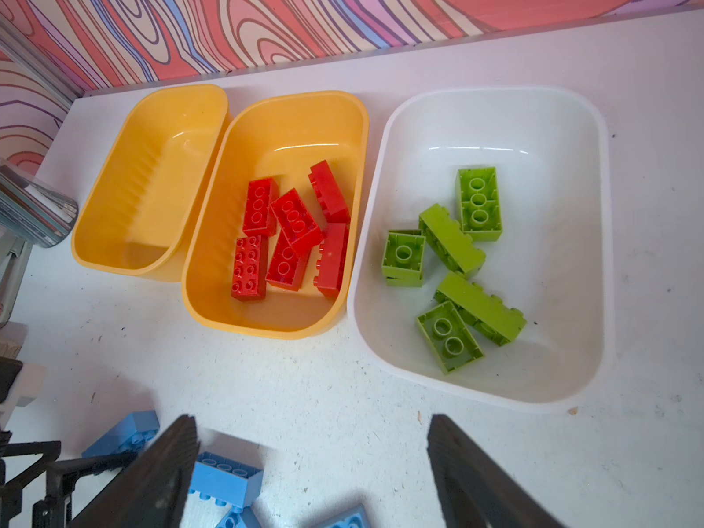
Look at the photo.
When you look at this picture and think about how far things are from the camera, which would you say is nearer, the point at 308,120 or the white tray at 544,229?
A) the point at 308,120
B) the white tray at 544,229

B

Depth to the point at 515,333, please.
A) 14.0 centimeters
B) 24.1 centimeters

B

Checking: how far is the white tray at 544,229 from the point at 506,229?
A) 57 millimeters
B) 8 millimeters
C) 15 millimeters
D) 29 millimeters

D

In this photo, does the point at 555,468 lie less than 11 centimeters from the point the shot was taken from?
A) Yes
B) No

B

